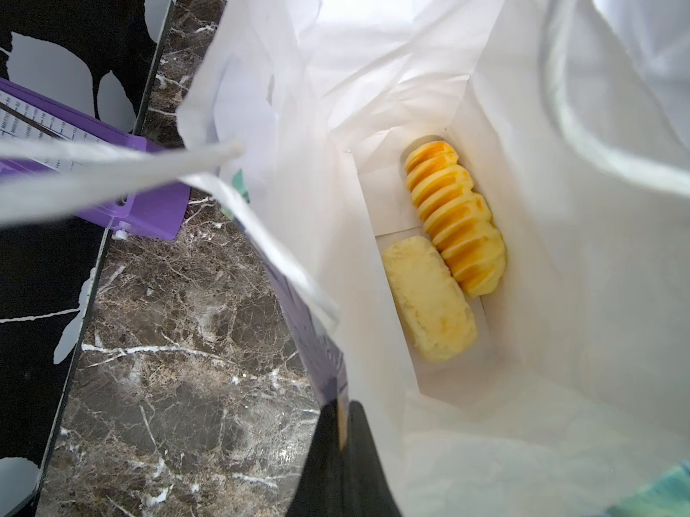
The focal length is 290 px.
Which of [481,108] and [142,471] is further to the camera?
[142,471]

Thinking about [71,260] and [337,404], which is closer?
[337,404]

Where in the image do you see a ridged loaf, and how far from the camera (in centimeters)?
(453, 215), 26.2 centimeters

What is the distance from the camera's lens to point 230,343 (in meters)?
0.32

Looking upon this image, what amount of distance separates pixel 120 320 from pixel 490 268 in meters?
0.40

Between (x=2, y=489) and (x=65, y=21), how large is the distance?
0.50 meters

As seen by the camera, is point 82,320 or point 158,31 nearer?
point 82,320

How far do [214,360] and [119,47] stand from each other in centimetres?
40.9

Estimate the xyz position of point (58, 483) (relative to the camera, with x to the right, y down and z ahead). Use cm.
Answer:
(-30.9, 22.7, 30.7)

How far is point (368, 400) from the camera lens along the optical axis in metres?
0.16

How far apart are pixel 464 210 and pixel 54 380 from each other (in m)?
0.52

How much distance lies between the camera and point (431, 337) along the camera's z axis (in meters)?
0.25

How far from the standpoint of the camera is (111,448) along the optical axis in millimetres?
309

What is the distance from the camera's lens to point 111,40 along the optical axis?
1.184ft

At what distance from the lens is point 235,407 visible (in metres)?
0.31

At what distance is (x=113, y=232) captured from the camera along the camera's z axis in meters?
0.34

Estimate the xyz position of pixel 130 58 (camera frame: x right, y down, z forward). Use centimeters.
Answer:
(-30.3, -26.5, 39.2)

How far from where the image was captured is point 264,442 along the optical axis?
0.30 metres
